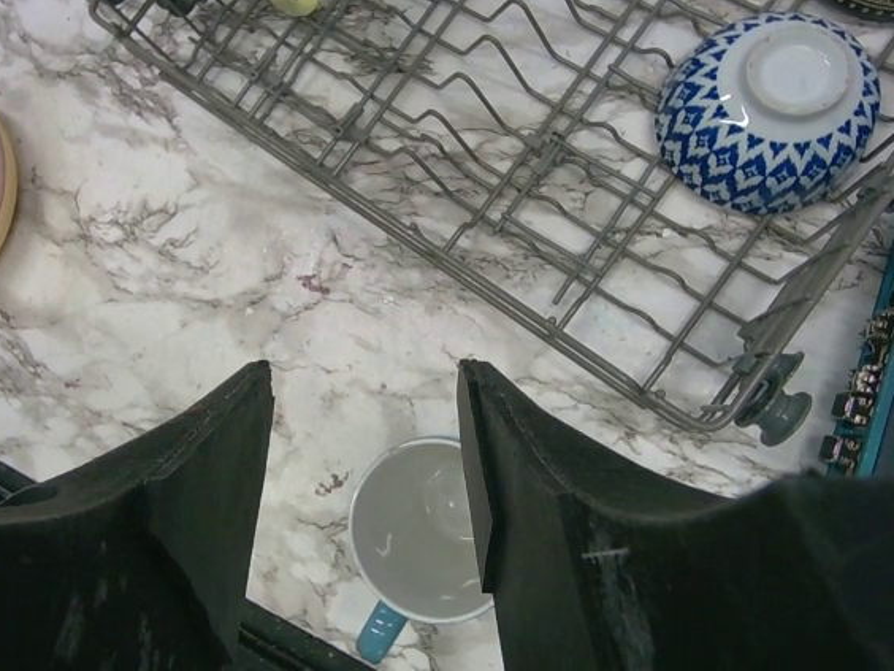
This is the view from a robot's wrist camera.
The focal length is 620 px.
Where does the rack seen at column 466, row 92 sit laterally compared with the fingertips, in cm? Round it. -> 6 centimeters right
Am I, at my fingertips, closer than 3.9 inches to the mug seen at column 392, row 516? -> no
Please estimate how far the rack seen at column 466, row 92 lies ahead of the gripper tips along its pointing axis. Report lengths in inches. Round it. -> ~12 inches
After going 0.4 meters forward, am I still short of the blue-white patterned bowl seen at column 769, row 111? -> no
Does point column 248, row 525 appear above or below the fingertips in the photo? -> below
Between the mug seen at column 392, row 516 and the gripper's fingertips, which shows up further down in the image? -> the mug seen at column 392, row 516
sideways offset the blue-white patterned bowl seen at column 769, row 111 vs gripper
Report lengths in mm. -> 203 millimeters right
